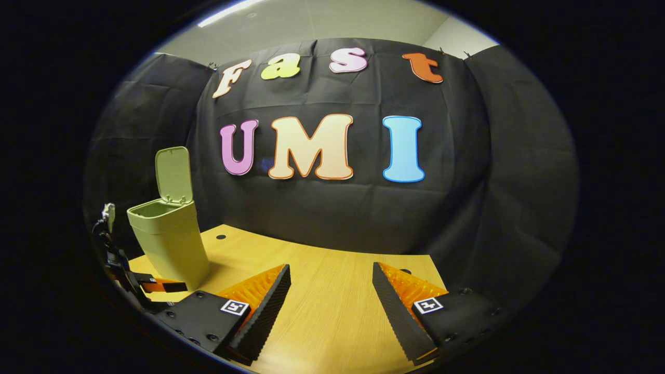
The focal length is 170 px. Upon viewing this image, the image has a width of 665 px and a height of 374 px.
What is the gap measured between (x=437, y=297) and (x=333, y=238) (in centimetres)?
67.2

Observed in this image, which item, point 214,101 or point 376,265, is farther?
point 214,101

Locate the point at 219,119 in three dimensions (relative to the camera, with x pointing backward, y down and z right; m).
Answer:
(-0.735, -0.499, -0.694)

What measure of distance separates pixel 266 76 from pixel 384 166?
0.848 meters

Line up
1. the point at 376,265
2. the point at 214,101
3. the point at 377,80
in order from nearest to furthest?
the point at 376,265 → the point at 377,80 → the point at 214,101

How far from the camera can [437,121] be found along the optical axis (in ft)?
1.772

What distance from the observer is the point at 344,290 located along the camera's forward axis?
450mm

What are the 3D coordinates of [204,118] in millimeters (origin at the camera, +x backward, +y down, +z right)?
(-747, -560, -865)

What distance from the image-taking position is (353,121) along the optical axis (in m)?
0.623

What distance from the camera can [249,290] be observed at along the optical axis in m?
0.090

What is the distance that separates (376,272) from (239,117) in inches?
37.90

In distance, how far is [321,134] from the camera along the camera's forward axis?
655 millimetres

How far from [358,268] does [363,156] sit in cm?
50.1

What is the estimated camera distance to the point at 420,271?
0.515 m

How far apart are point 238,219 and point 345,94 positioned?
0.915 meters

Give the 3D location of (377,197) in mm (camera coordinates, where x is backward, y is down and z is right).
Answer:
(-643, 23, 177)

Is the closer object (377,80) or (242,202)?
(377,80)

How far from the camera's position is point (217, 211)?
2.788ft

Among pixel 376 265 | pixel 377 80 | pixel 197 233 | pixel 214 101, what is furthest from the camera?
pixel 214 101

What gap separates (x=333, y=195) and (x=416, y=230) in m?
0.399

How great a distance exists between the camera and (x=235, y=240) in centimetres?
69.9

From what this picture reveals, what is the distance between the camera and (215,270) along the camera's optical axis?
1.454 ft
